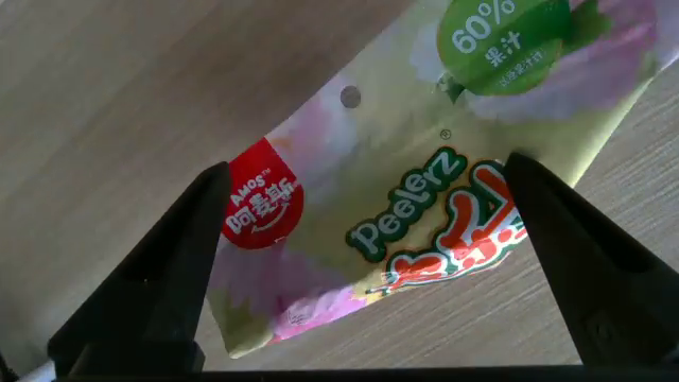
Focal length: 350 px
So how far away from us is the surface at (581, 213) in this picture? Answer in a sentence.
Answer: From the viewpoint of this photo, the surface at (581, 213) is 8.5 centimeters away.
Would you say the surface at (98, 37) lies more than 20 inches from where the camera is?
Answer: No.
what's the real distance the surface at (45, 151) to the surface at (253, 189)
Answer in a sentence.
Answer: Measured point to point, the surface at (45, 151) and the surface at (253, 189) are 26.8 centimeters apart.
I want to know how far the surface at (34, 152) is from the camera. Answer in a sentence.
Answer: The distance from the camera to the surface at (34, 152) is 29.0 centimeters.
